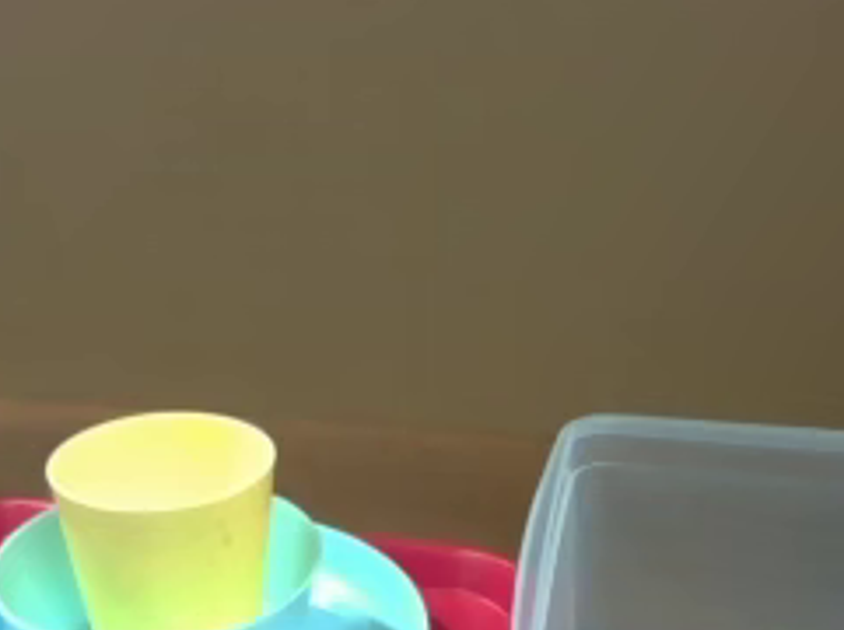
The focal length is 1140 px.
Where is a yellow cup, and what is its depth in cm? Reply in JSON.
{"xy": [162, 477], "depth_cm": 38.6}
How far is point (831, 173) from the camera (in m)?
0.541
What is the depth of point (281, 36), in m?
0.572
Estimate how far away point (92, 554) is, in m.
0.367
